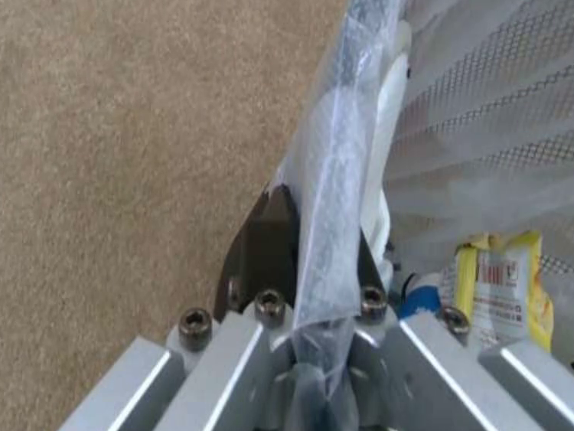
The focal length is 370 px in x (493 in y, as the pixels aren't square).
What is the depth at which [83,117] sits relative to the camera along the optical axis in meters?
0.36

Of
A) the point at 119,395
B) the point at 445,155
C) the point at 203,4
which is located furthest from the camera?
the point at 203,4

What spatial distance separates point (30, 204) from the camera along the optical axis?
1.054 feet

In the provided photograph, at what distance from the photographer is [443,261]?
0.27 metres

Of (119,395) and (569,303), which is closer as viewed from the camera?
(119,395)

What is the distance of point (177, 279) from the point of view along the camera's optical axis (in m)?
0.35

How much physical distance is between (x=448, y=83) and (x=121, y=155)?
29.7cm

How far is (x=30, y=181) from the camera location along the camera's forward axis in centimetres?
32.7

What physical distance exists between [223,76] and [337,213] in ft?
1.18

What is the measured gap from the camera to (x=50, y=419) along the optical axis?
0.927ft

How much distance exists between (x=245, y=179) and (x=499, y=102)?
25.3 cm

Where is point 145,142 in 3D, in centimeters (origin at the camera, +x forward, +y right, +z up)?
(37.6, -14.5, 5.6)

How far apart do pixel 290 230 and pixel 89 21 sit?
390mm

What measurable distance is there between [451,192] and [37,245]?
1.091 feet

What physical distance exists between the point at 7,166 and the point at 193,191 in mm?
171

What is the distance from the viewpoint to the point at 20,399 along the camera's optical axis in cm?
27.9

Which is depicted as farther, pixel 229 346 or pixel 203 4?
pixel 203 4

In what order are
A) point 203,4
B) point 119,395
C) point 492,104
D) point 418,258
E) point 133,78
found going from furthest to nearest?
point 203,4 → point 133,78 → point 418,258 → point 492,104 → point 119,395

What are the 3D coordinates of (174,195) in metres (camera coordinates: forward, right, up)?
(0.368, -0.113, 0.015)

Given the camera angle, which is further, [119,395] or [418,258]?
[418,258]

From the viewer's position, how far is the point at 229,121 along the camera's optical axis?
0.41m

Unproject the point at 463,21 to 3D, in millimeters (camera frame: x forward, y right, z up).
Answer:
(181, 83, 69)

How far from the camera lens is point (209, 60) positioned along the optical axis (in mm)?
431
